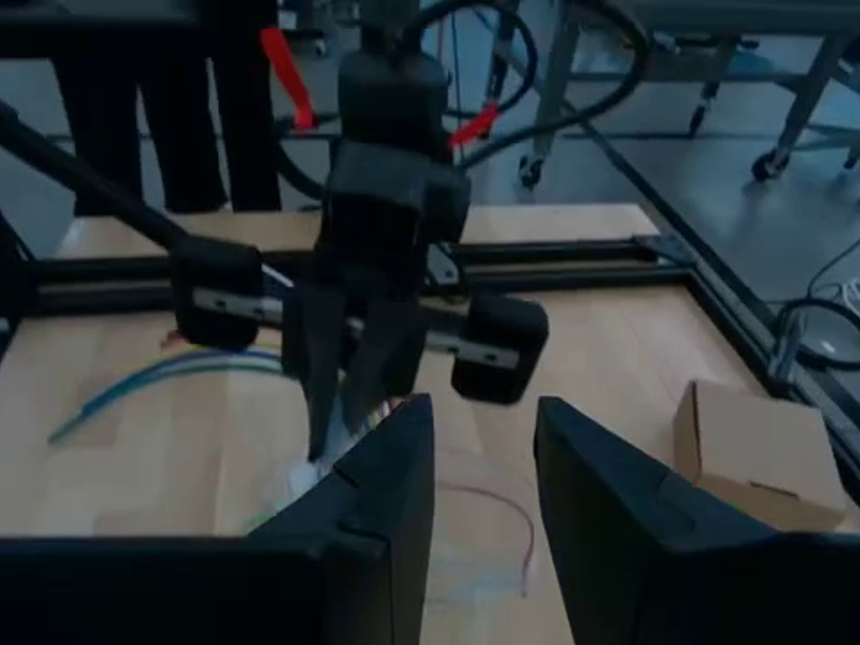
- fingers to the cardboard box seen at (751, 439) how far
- 0.427m
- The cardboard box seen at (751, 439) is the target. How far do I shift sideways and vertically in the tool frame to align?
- 0.244m right, 0.186m down
